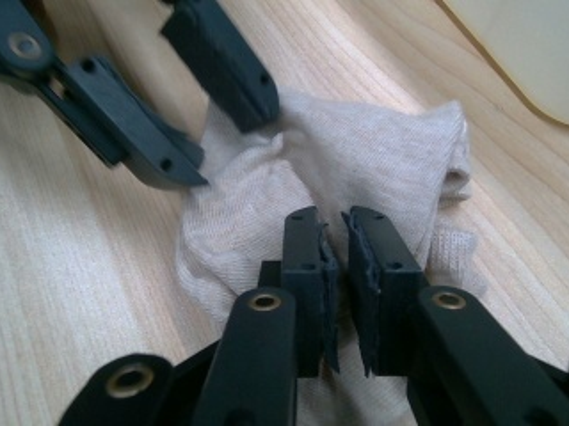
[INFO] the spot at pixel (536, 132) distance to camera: 0.15 m
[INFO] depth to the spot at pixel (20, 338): 0.11 m
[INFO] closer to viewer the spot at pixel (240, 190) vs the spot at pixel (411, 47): The spot at pixel (240, 190)
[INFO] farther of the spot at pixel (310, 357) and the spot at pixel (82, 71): The spot at pixel (82, 71)
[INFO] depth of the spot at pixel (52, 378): 0.11 m
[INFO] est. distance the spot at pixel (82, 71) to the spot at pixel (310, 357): 0.08 m
